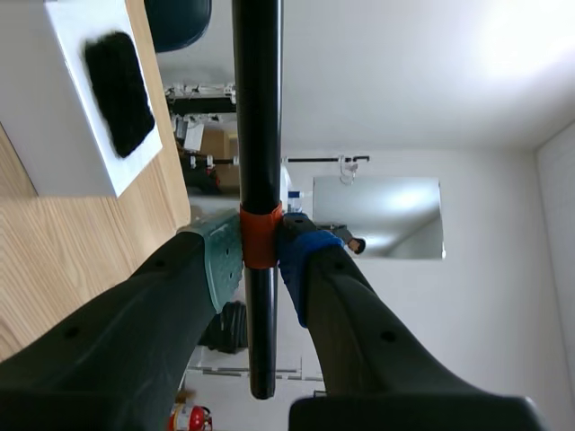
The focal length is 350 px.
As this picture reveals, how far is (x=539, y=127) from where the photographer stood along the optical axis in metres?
2.226

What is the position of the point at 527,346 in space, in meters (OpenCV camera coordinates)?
(1.514, 0.856, 2.235)

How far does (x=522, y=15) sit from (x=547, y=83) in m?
0.570

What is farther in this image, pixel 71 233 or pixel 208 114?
pixel 208 114

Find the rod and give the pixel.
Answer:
(257, 108)

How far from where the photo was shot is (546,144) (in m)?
2.389

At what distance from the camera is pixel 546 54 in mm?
1616

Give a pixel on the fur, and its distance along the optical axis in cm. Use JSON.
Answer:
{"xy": [119, 90], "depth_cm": 30.6}

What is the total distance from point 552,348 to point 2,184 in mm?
2850

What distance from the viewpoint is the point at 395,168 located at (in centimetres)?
259.7

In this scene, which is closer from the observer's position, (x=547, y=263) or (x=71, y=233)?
(x=71, y=233)

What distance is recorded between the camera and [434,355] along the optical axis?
228.0cm

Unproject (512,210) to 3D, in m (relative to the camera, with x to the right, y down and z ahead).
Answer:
(1.548, -0.021, 2.452)

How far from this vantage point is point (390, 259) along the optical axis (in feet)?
8.033

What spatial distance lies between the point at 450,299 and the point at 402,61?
61.49 inches

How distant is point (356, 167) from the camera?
2.609 meters

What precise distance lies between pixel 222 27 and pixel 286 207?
1270 mm

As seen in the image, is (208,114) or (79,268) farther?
(208,114)

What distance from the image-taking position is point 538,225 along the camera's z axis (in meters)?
2.414
